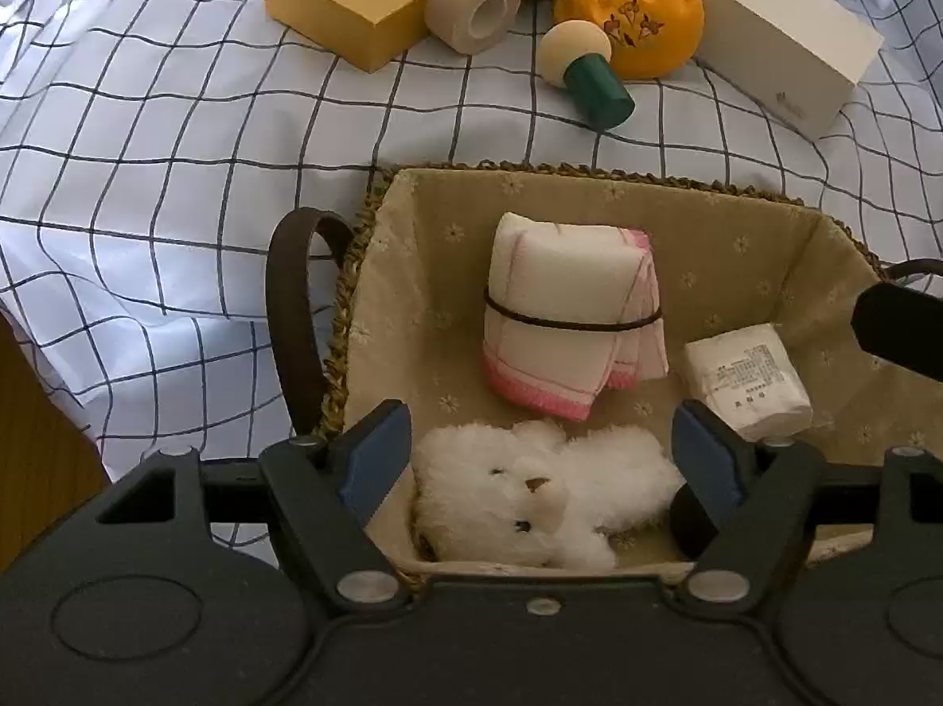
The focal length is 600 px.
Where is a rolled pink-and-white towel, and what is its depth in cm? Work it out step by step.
Pixel: (573, 312)
Opposite edges: (564, 419), (590, 225)
Size in the image = √((590 - 564)² + (419 - 225)²) = 196 px
True size ≈ 8.2 cm
Depth = focal length · true size / size in the image = 600 · 8.2 / 196 = 25.1 cm
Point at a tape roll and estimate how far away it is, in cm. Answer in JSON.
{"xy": [473, 6], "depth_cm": 26.9}
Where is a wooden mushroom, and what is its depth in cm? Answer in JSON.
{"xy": [585, 70], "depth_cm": 26.6}
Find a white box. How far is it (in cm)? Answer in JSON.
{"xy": [764, 10], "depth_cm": 29.6}
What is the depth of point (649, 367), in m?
0.247
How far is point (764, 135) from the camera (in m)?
0.305
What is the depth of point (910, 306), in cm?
12.6
